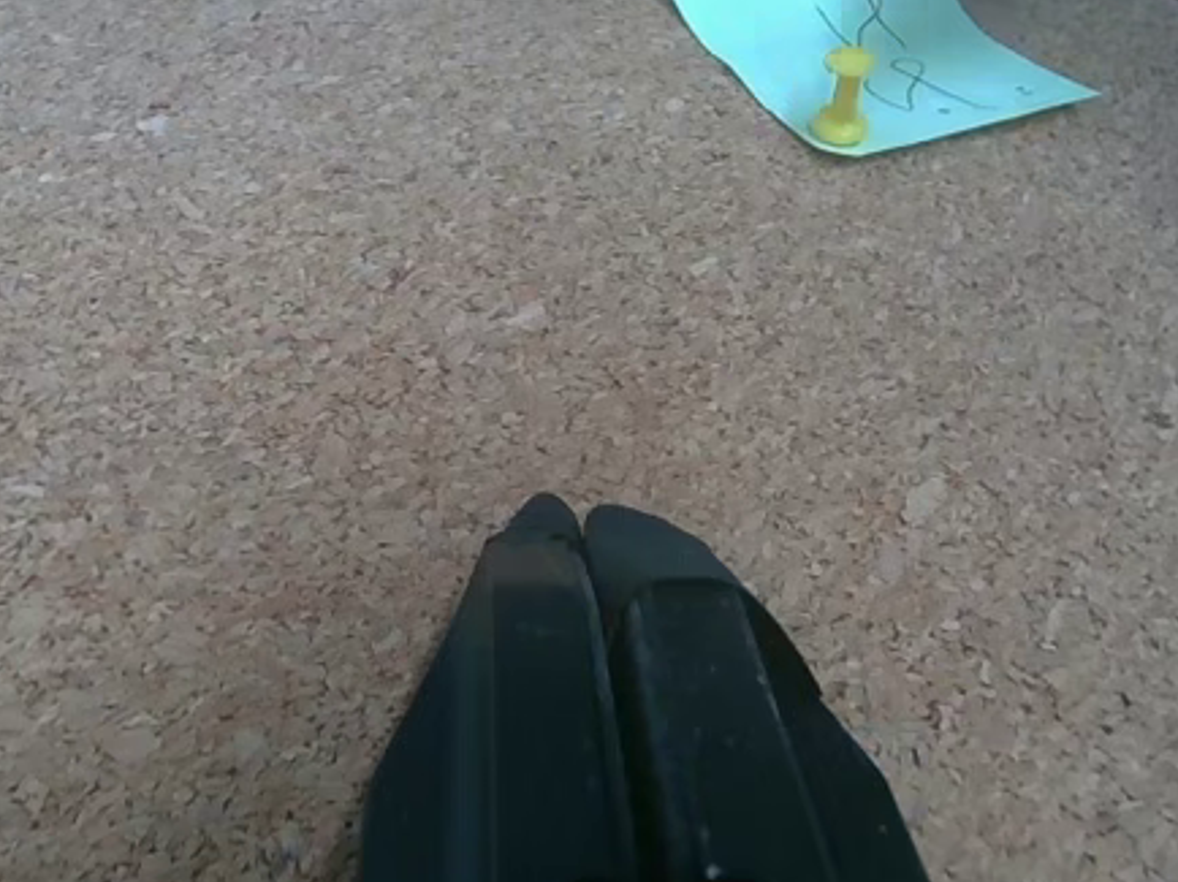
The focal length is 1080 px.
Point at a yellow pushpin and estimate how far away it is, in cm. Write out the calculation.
Location: (840, 126)
Edges: (837, 145), (845, 48)
Size in pixels = √((845 - 837)² + (145 - 48)²) = 97 px
Actual size ≈ 1.3 cm
Distance from the camera = focal length × actual size / size in pixels = 1080 × 1.3 / 97 = 14.5 cm
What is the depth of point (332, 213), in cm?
13.8
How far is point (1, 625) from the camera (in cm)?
9.8
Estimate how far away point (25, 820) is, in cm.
8.8
